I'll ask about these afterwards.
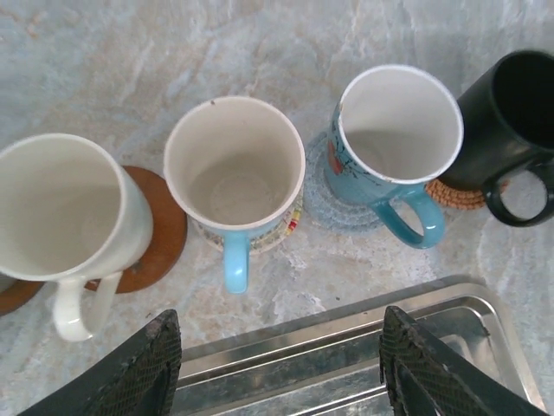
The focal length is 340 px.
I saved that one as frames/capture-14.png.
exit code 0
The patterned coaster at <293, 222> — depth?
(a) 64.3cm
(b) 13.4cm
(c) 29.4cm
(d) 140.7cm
(c) 29.4cm
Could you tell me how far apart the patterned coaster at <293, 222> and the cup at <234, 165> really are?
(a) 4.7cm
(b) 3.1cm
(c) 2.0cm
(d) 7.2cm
(d) 7.2cm
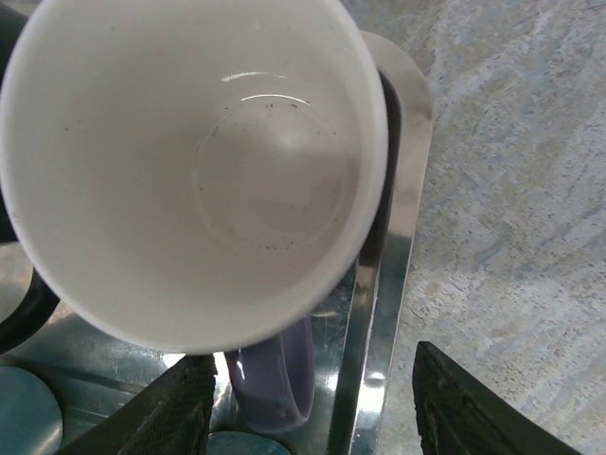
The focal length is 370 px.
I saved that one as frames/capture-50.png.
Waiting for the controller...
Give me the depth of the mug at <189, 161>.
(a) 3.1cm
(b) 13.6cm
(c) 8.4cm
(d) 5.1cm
(b) 13.6cm
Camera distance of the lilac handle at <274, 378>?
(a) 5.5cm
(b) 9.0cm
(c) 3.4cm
(b) 9.0cm
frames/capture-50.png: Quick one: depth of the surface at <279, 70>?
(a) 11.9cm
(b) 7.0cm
(a) 11.9cm
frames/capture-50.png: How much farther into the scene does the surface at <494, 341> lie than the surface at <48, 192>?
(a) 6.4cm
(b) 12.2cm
(a) 6.4cm
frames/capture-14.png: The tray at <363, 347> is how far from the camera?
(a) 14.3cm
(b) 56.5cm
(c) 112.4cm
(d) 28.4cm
(d) 28.4cm
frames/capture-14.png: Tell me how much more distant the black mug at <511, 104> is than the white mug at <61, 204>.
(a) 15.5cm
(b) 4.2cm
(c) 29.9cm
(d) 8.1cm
(b) 4.2cm
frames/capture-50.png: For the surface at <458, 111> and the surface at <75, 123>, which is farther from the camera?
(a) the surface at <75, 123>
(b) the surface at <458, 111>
(b) the surface at <458, 111>
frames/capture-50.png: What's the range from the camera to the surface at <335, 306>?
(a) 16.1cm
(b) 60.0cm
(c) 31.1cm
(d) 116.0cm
(a) 16.1cm
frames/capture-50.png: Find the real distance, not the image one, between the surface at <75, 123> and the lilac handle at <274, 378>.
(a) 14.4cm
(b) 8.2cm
(b) 8.2cm
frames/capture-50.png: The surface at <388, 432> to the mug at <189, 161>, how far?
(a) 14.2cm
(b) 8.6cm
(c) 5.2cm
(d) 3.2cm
(a) 14.2cm
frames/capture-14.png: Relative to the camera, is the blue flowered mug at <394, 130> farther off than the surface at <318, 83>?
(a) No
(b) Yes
(a) No
